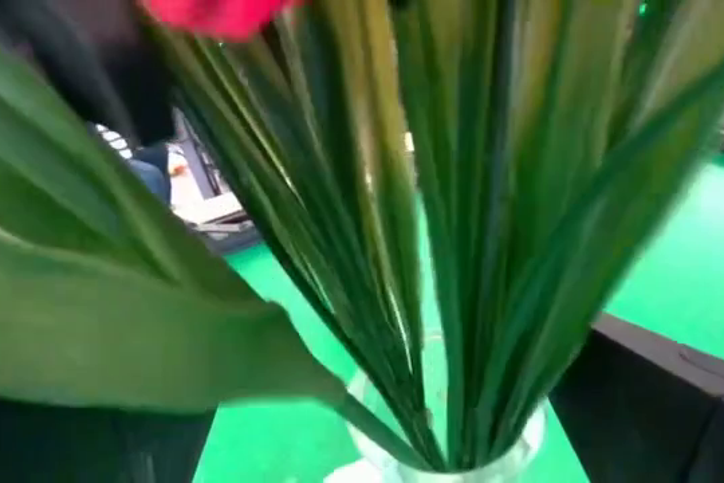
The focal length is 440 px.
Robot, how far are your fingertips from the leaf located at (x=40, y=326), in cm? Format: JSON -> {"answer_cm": 7.7}
